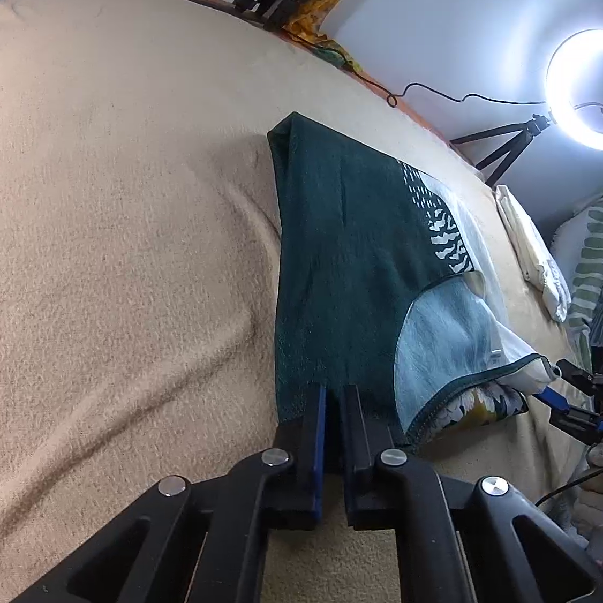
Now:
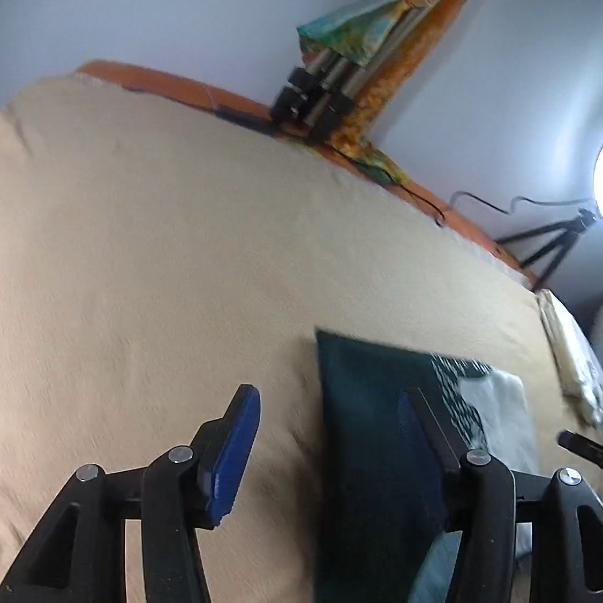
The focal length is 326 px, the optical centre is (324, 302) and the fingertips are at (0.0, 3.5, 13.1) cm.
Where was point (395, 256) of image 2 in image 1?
[347, 108]
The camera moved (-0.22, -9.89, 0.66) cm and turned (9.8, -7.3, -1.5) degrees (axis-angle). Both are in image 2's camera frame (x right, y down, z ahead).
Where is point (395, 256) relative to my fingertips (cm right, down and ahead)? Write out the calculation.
In image 1: (347, 108)
Lens distortion: too large to triangulate
Depth by eye: about 29.8 cm
Right of the camera: about 6.7 cm
Down from the camera: about -4.3 cm
From the fingertips = (right, down, depth) - fingertips = (6.7, -4.3, 29.8) - (0.0, 3.5, 13.1) = (6.7, -7.8, 16.7) cm
Would the fingertips close on that exact spot? no
